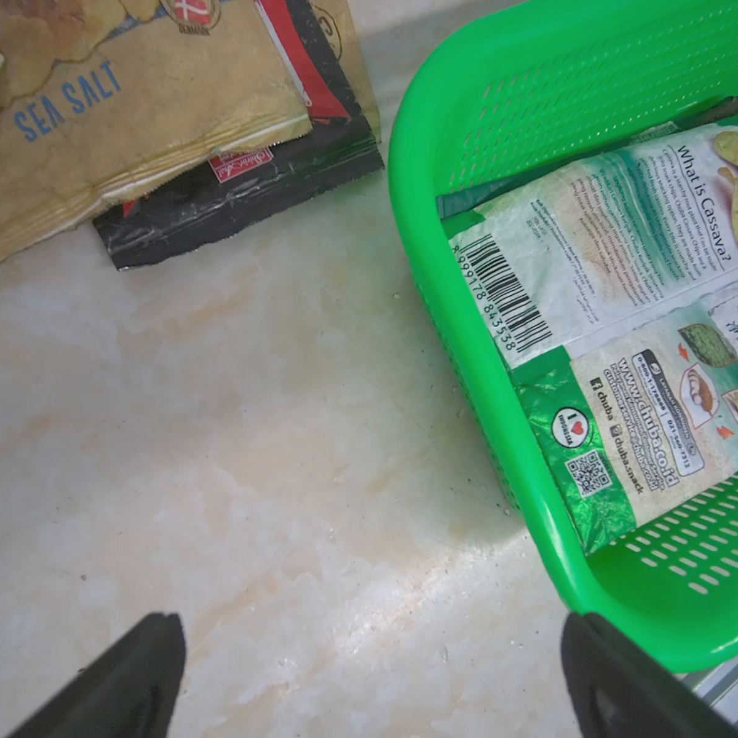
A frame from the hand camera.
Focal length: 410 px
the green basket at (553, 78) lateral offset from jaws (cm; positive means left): -9
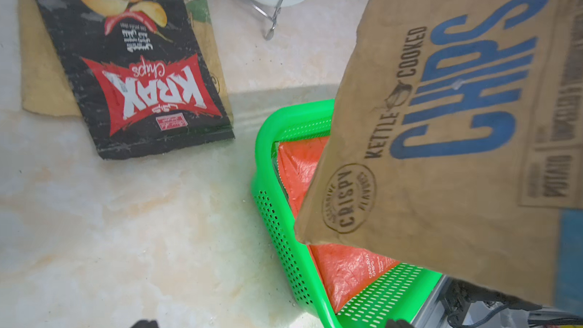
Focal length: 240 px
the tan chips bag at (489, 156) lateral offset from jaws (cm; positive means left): -9
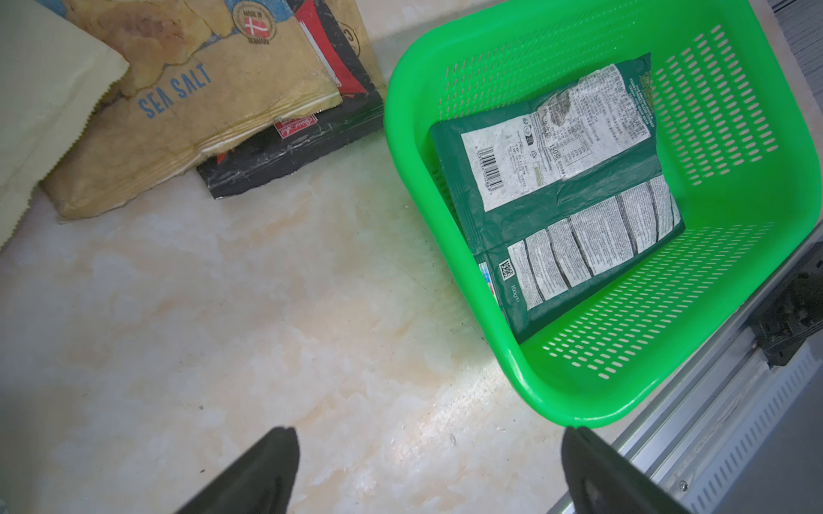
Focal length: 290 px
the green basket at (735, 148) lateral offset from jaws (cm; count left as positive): -32
